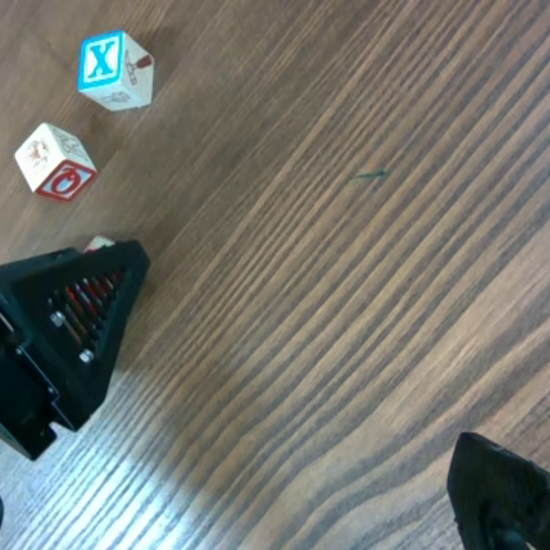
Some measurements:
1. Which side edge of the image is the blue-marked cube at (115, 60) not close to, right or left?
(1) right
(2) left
(1) right
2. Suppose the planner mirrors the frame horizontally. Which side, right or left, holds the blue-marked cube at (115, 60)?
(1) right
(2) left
(1) right
